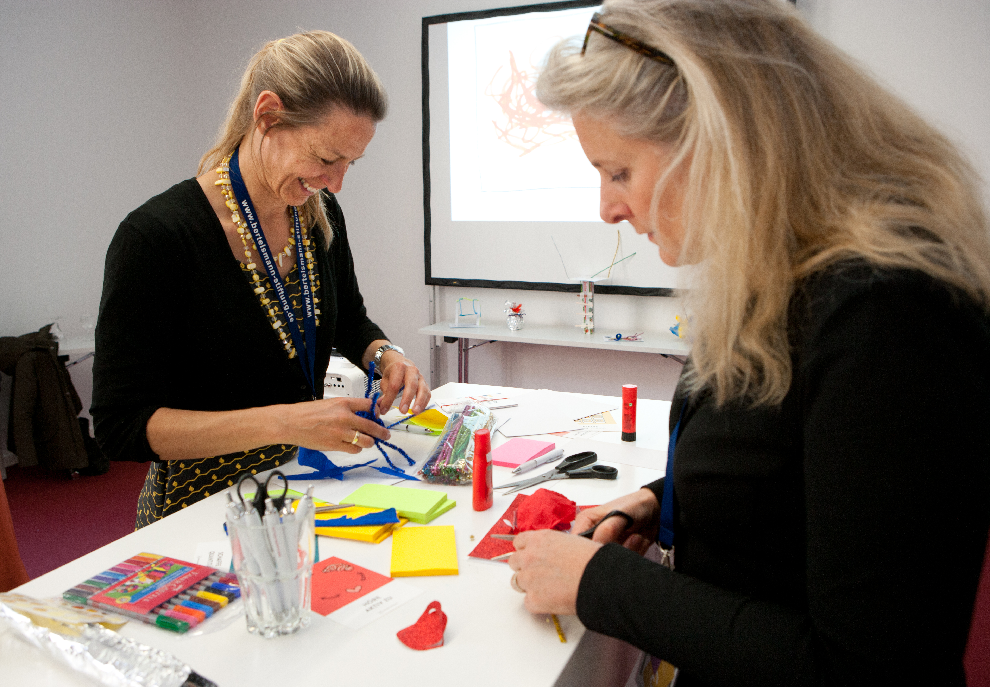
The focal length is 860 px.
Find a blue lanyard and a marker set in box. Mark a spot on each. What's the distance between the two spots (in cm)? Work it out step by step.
Blue lanyard: at (277, 278), depth ≈ 130.7 cm
Marker set in box: at (157, 591), depth ≈ 89.5 cm
Gap in the image plane ≈ 35.8 cm
Depth gap = 130.7 - 89.5 = 41.2 cm
Distance = √(gap in the image plane² + depth gap²) = √(35.8² + 41.2²) = 54.6 cm
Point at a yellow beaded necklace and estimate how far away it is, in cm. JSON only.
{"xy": [251, 261], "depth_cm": 128.8}
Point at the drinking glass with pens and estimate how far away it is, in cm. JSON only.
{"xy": [272, 555], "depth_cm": 82.0}
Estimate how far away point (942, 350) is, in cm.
66.1
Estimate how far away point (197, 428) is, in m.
1.128
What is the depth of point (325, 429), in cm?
114.6
